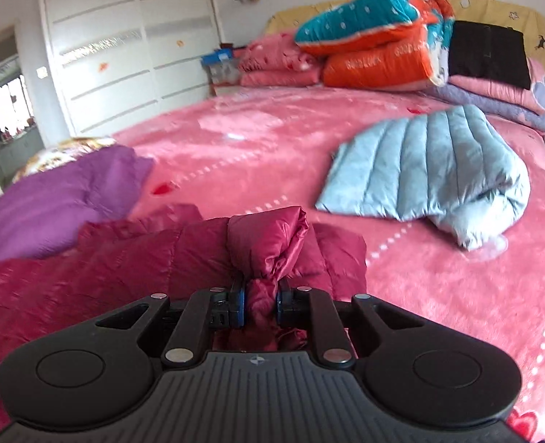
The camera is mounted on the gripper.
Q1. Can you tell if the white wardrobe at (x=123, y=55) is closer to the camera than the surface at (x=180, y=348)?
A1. No

